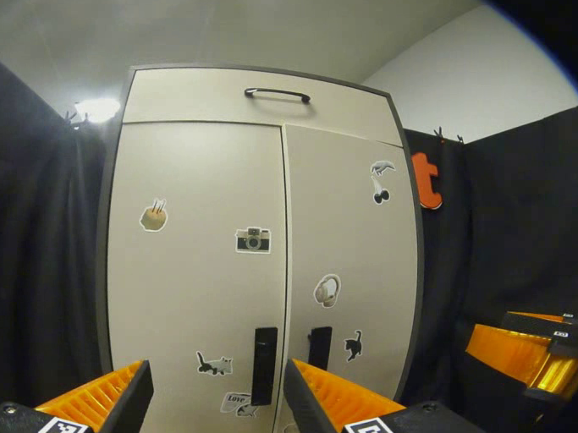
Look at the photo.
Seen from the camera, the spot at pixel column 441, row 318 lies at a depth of 653 mm.
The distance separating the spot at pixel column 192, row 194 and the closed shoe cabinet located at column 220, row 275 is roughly 129 mm.
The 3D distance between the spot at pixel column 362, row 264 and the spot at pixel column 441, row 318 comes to 501 mm.
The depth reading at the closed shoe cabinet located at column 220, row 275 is 332 mm.
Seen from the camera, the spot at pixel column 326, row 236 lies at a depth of 381 mm.
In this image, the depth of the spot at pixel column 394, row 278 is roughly 401 mm.
